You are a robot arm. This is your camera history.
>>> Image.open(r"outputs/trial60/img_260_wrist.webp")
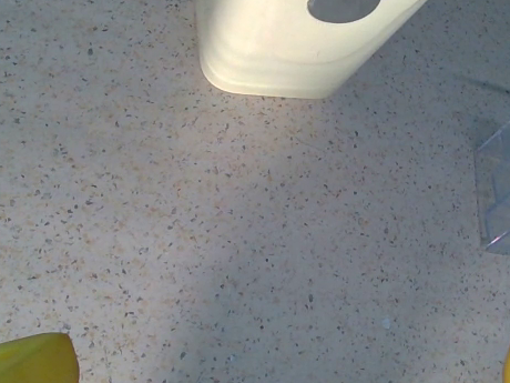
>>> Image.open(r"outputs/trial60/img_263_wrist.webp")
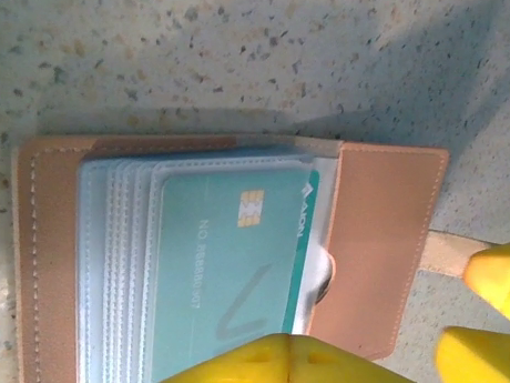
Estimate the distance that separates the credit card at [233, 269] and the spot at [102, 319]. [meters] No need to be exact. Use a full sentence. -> Measured in 3D, the distance from the credit card at [233, 269] to the spot at [102, 319] is 0.04 m.
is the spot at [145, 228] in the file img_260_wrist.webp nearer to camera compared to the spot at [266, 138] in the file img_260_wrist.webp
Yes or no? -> Yes
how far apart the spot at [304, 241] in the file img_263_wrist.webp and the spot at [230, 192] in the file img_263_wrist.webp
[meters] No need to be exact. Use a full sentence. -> The spot at [304, 241] in the file img_263_wrist.webp and the spot at [230, 192] in the file img_263_wrist.webp are 0.04 m apart.
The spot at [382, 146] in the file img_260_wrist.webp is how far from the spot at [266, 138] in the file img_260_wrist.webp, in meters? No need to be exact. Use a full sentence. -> The segment joining the spot at [266, 138] in the file img_260_wrist.webp and the spot at [382, 146] in the file img_260_wrist.webp has a length of 0.10 m.
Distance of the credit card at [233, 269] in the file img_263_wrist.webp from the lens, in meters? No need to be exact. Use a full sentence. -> The depth of the credit card at [233, 269] in the file img_263_wrist.webp is 0.13 m.
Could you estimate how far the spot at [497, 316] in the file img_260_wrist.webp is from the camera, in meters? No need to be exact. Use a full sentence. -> From where the picture was taken, the spot at [497, 316] in the file img_260_wrist.webp is about 0.34 m away.
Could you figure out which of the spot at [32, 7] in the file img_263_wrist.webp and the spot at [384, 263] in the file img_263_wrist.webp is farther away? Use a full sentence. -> Between the spot at [32, 7] in the file img_263_wrist.webp and the spot at [384, 263] in the file img_263_wrist.webp, the one lying at greater depth is the spot at [384, 263] in the file img_263_wrist.webp.
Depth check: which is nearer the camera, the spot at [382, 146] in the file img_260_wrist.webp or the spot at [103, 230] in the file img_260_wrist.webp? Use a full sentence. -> Looking at the spot at [382, 146] in the file img_260_wrist.webp and the spot at [103, 230] in the file img_260_wrist.webp, the camera sits closer to the spot at [103, 230] in the file img_260_wrist.webp.
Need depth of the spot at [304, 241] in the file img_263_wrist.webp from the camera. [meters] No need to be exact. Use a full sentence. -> From the lens, the spot at [304, 241] in the file img_263_wrist.webp is about 0.15 m away.
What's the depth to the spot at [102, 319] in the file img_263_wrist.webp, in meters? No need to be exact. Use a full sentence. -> The distance between the lens and the spot at [102, 319] in the file img_263_wrist.webp is 0.11 m.
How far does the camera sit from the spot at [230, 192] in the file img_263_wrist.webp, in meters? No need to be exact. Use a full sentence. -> Relative to the camera, the spot at [230, 192] in the file img_263_wrist.webp sits at a depth of 0.12 m.
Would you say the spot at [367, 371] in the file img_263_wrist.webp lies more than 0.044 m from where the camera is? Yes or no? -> Yes
